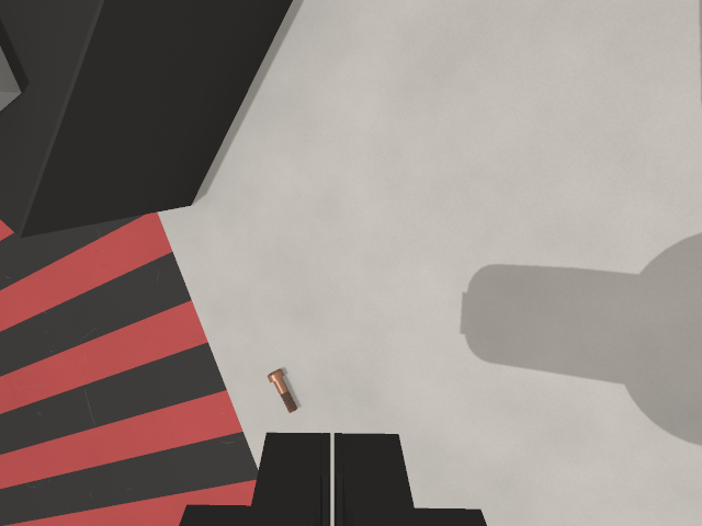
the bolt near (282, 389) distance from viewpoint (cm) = 27
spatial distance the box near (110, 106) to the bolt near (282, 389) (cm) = 15
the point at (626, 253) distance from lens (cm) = 21
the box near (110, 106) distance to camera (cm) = 18
